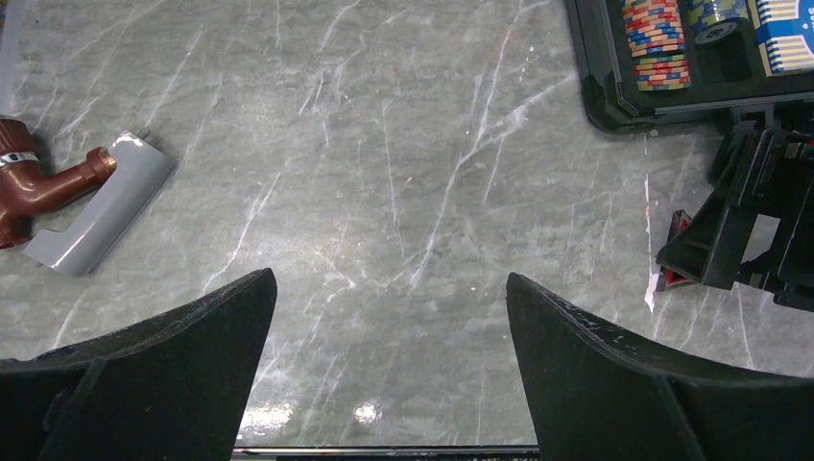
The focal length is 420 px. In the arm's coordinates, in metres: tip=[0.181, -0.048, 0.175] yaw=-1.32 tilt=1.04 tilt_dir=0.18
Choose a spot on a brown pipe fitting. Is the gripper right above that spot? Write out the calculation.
Brown pipe fitting: at (35, 192)
Where the gripper would land: (370, 287)
Error right in the image ≈ -0.232 m
Error up in the image ≈ 0.061 m
Image right, in the arm's axes = (cos(yaw), sin(yaw)) = (cos(-1.32), sin(-1.32)) = (0.248, -0.969)
Image up, in the arm's axes = (-sin(yaw), cos(yaw)) = (0.969, 0.248)
Move = error right * image right + error up * image up = -0.232 * (0.248, -0.969) + 0.061 * (0.969, 0.248) = (0.002, 0.240) m
Goal = tip + move = (0.181, -0.048) + (0.002, 0.240) = (0.183, 0.192) m
Distance to move = sqrt(0.002^2 + 0.240^2) = 0.240 m
Lined up (within 0.02 m)? 0.240 >= 0.02, so no
